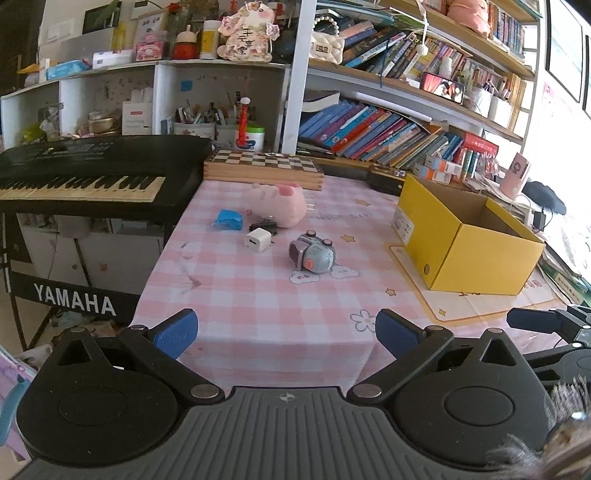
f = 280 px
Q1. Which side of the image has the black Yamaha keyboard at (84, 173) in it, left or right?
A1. Left

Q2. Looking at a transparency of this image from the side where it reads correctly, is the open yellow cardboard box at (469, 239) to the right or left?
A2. Right

